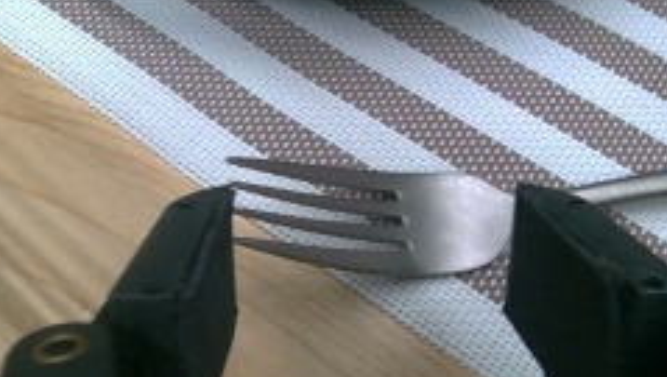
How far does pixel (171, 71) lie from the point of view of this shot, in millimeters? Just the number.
148
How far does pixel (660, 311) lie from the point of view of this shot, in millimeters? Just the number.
69
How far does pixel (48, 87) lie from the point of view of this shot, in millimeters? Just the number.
145
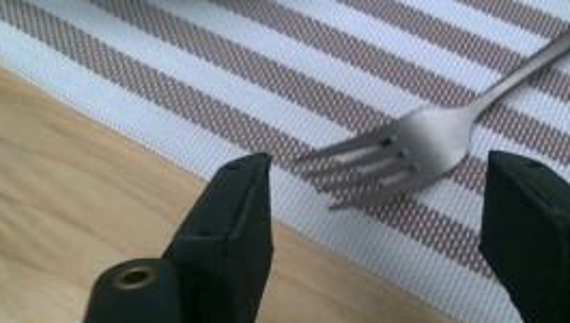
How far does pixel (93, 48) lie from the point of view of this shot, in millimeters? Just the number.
174
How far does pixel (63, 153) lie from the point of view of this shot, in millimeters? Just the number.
158
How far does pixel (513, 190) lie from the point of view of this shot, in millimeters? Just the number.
83
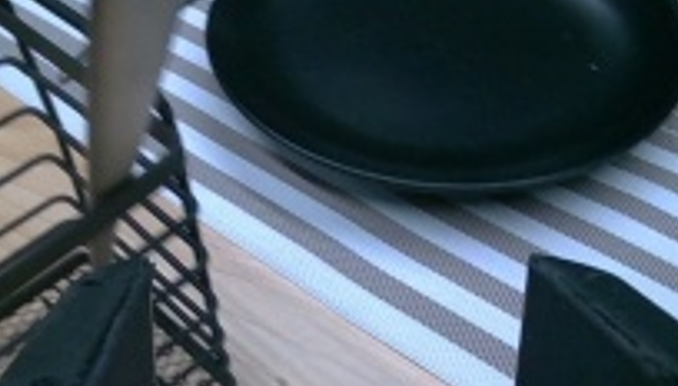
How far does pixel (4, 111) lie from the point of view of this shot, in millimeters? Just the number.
338
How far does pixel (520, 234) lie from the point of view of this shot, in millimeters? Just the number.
287
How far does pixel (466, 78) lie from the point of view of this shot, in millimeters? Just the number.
340
